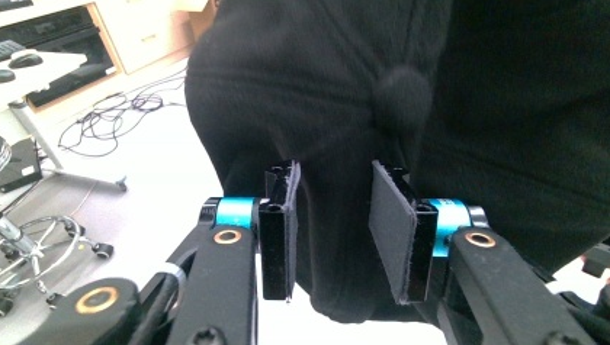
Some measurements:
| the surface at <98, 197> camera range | 1.5 m |
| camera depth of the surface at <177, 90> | 2.4 m |
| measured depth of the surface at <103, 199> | 1.5 m |
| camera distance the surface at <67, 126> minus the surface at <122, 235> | 0.7 m |
